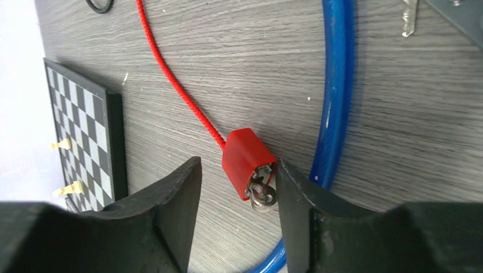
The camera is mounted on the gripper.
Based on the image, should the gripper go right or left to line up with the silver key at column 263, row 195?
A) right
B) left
A
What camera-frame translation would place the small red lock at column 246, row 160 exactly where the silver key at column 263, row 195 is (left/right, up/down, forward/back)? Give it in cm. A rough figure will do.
1 centimetre to the right, 2 centimetres down, 0 centimetres forward
